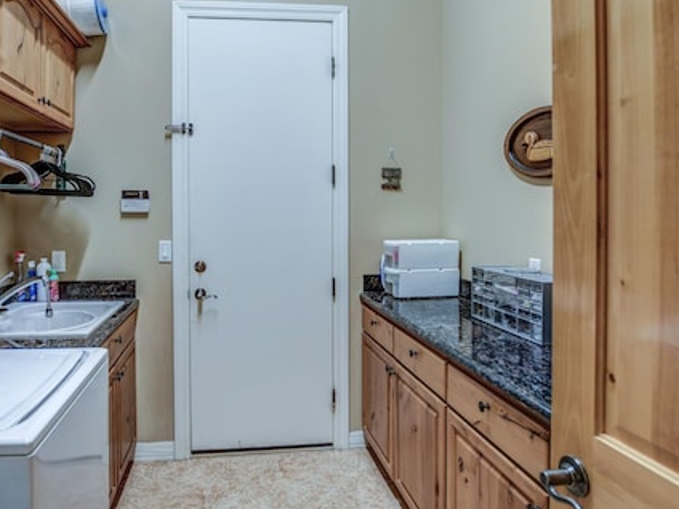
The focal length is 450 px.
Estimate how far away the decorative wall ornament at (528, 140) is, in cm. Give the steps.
Edge pixels: (536, 107), (536, 183)
Actual size ≈ 31.1 cm
Size in the image = 183 - 107 = 76 px
Distance = focal length * actual size / size in the image = 450 * 31.1 / 76 = 184.1 cm
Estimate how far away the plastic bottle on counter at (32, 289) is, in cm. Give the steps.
Edge pixels: (31, 260), (31, 301)
Actual size ≈ 21.0 cm
Size in the image = 301 - 260 = 41 px
Distance = focal length * actual size / size in the image = 450 * 21.0 / 41 = 230.5 cm
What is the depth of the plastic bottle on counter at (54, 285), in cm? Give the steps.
Edge pixels: (53, 269), (54, 302)
Actual size ≈ 16.7 cm
Size in the image = sqrt((54 - 53)^2 + (302 - 269)^2) = 33 px
Distance = focal length * actual size / size in the image = 450 * 16.7 / 33 = 227.7 cm
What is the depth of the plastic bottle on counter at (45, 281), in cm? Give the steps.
Edge pixels: (44, 257), (43, 301)
Actual size ≈ 22.2 cm
Size in the image = sqrt((44 - 43)^2 + (301 - 257)^2) = 44 px
Distance = focal length * actual size / size in the image = 450 * 22.2 / 44 = 227.0 cm
